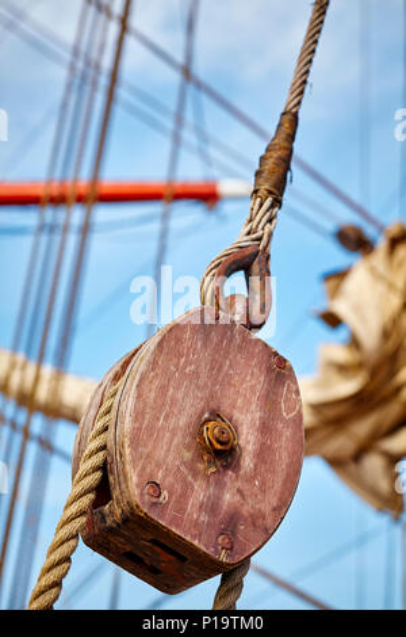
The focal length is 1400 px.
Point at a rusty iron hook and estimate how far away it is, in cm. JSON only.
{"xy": [255, 285], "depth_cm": 125.1}
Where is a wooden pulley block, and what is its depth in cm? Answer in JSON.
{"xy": [195, 453], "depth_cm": 114.8}
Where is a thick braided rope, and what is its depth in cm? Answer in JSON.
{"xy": [75, 511], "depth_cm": 115.4}
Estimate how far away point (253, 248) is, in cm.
124.4
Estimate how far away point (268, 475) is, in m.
1.19
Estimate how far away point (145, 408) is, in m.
1.14
